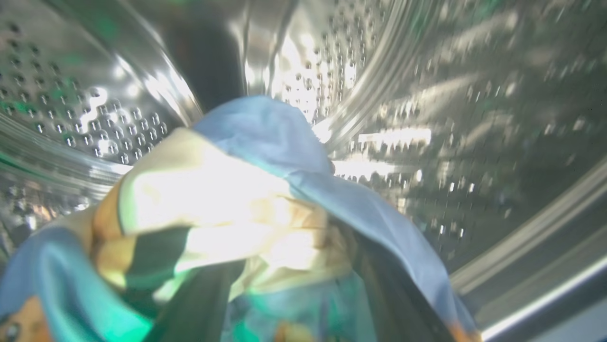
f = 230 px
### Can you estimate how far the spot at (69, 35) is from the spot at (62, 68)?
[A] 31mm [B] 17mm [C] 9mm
A

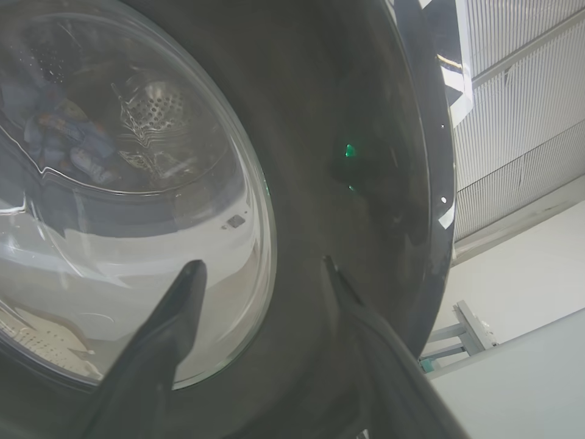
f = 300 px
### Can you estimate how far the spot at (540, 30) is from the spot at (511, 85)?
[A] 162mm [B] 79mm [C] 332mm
B

